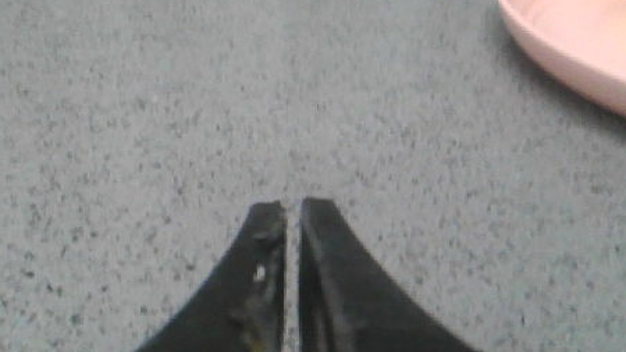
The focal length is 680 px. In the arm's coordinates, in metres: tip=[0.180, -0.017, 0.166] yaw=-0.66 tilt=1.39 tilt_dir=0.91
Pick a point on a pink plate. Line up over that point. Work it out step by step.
Pink plate: pixel (601, 39)
Where the gripper would land: below the picture
Offset right in the picture ~ 0.153 m
Offset up in the picture ~ 0.207 m
Picture right, in the arm's axes = (cos(yaw), sin(yaw)) = (cos(-0.66), sin(-0.66)) = (0.790, -0.613)
Picture up, in the arm's axes = (-sin(yaw), cos(yaw)) = (0.613, 0.790)
Move = offset right * picture right + offset up * picture up = 0.153 * (0.790, -0.613) + 0.207 * (0.613, 0.790) = (0.248, 0.070) m
Goal = tip + move = (0.180, -0.017) + (0.248, 0.070) = (0.428, 0.053) m
Distance to move = sqrt(0.248**2 + 0.070**2) = 0.258 m
Lined up to begin with (within 0.02 m)? 0.258 >= 0.02, so no
